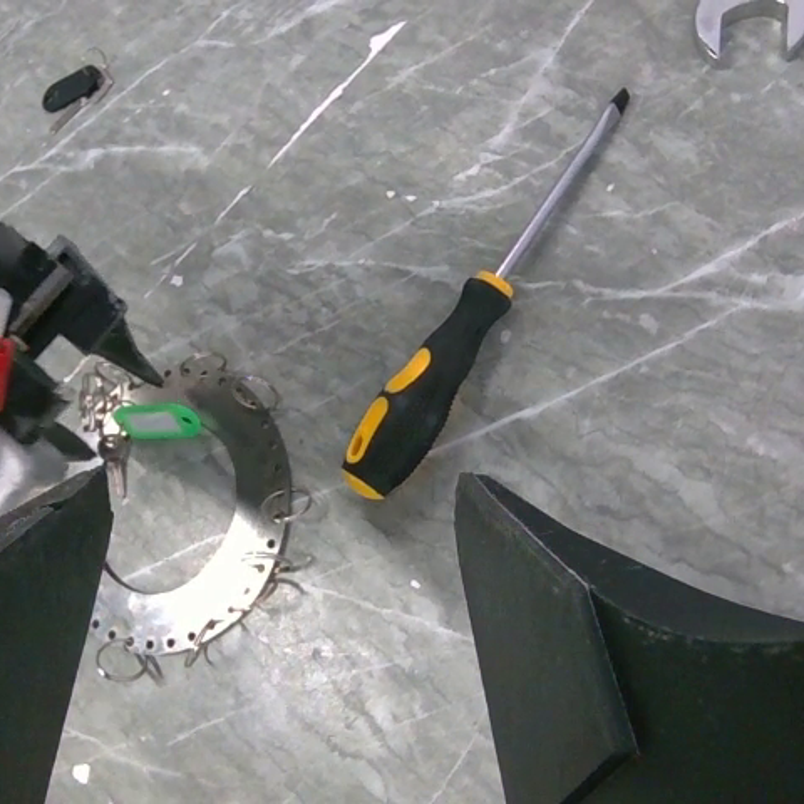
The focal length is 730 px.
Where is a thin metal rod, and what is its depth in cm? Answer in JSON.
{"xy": [610, 116], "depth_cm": 30.3}
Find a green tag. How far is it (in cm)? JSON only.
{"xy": [153, 422], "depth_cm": 35.8}
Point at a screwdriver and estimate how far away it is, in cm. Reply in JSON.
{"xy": [404, 419], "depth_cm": 28.2}
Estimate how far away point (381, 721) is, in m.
0.283
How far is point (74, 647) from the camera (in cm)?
12.6
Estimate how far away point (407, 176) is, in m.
0.344
